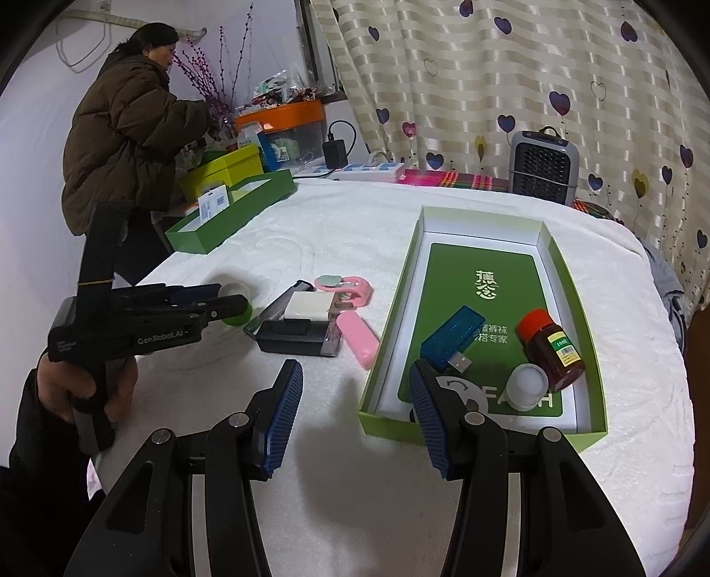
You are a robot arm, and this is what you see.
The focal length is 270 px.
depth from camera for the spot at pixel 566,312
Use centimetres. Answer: 17.4 centimetres
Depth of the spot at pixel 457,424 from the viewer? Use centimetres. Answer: 7.4 centimetres
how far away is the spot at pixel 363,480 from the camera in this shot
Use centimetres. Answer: 13.1 centimetres
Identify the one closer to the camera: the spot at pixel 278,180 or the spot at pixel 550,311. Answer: the spot at pixel 550,311
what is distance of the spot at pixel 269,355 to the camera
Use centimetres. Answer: 21.5 centimetres
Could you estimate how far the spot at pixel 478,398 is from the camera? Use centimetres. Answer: 13.6 centimetres
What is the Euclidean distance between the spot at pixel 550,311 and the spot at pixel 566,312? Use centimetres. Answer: 1.9 centimetres
